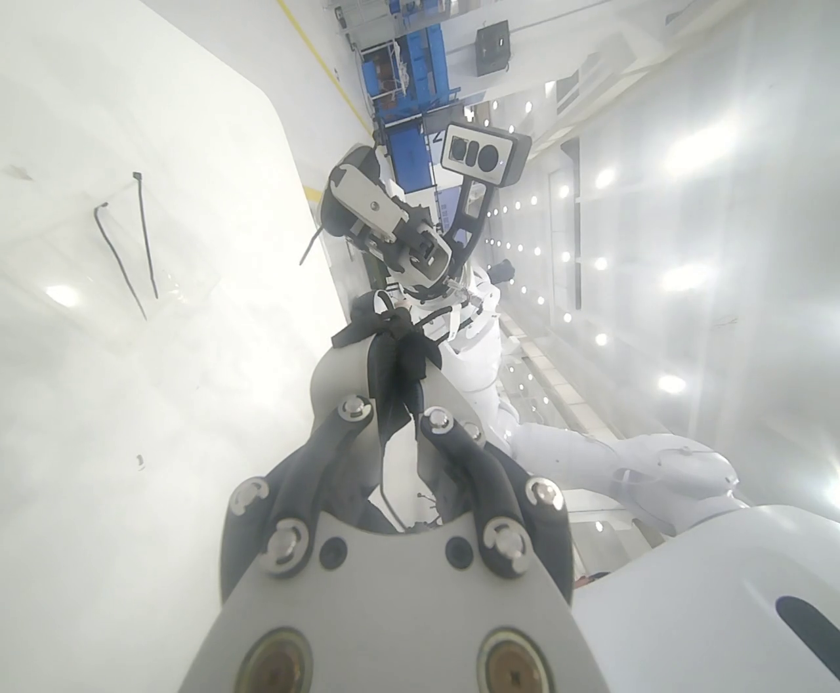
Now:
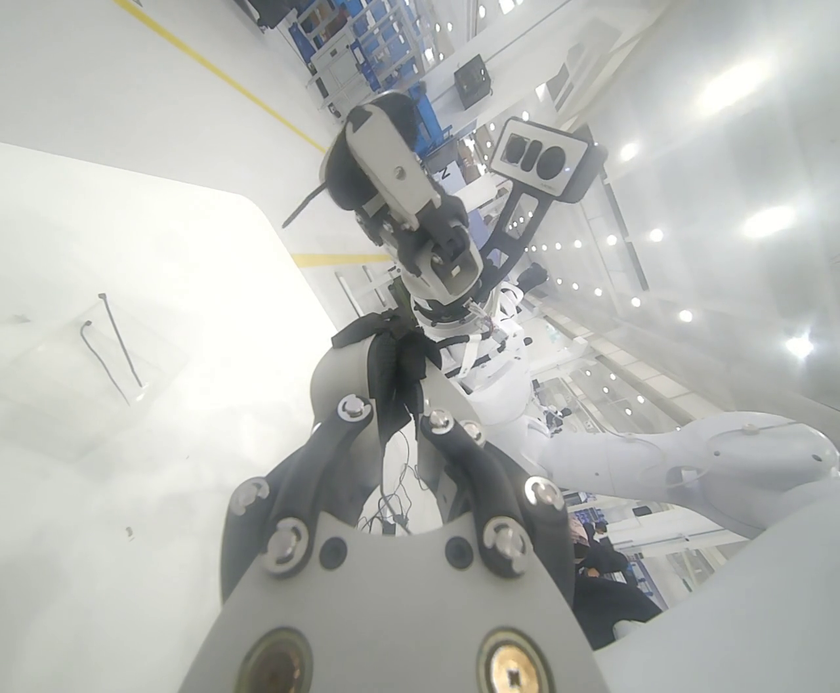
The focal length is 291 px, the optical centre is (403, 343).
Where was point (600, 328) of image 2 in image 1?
[532, 333]
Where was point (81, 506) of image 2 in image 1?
[95, 427]
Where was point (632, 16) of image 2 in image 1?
[648, 46]
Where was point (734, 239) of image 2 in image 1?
[656, 284]
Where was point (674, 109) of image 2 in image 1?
[651, 154]
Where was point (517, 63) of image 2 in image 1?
[538, 47]
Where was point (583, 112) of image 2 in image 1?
[579, 125]
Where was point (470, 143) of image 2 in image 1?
[469, 115]
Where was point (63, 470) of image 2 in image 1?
[75, 382]
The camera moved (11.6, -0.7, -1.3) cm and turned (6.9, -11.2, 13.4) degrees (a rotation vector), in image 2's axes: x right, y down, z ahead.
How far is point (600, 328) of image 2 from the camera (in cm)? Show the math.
Same point in image 1: (532, 333)
Lens distortion: small
Corrected for the turn = (532, 333) rotated by (-6.9, 11.2, -13.4) degrees = (604, 329)
Disparity in x = 604 - 600 = 4 px, too small to triangulate
Depth by eye ≈ 665.1 cm
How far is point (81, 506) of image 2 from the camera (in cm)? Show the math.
Same point in image 1: (95, 427)
Lens distortion: small
Corrected for the turn = (95, 427) rotated by (-6.9, 11.2, -13.4) degrees = (211, 506)
Disparity in x = 211 - 81 = 130 px
Pixels from centre = 211 - 403 = -192 px
Depth = (focal length * move right - pixels from centre * move ahead) / disparity = (291 * 11.6 - (-192) * (-1.3)) / 130 = (3375.6 - 249.6) / 130 = 3126 / 130 = 24.0 cm
